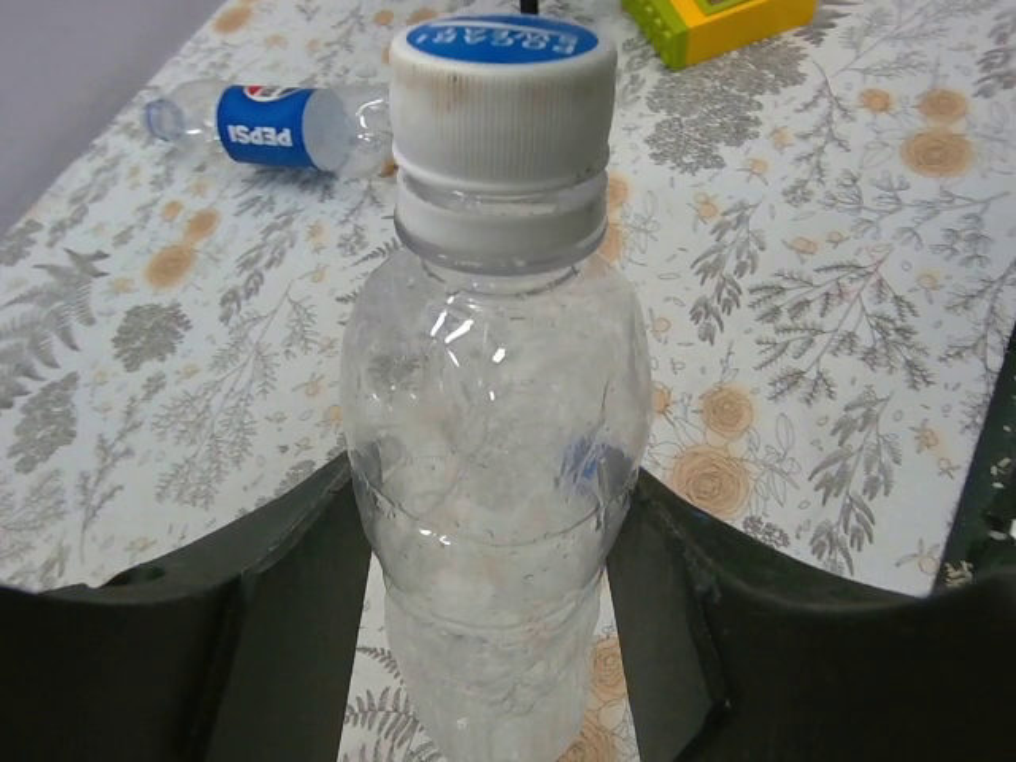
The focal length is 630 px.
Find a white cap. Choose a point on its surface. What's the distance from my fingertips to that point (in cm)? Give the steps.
Where the fingertips would meet: pixel (489, 462), depth ≈ 14.9 cm
White cap: pixel (502, 99), depth ≈ 7.2 cm
Ahead = object depth - fingertip depth = 7.2 - 14.9 = -7.7 cm
Right of the fingertips ≈ 0.2 cm
Down from the fingertips ≈ -5.1 cm
Straight-line distance = √(ahead² + right² + down²) = √((-7.7)² + 0.2² + (-5.1)²) = 9.2 cm
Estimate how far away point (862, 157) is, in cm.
39.1
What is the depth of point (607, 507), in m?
0.110
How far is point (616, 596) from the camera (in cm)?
12.5
